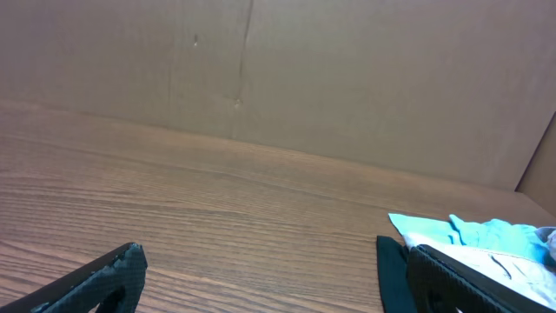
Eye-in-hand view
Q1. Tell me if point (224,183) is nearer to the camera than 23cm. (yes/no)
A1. no

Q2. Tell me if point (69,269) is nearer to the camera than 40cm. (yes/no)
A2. yes

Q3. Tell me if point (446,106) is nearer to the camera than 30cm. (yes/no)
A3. no

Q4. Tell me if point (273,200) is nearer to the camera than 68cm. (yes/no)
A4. yes

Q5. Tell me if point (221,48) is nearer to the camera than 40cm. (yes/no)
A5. no

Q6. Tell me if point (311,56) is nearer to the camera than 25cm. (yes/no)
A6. no

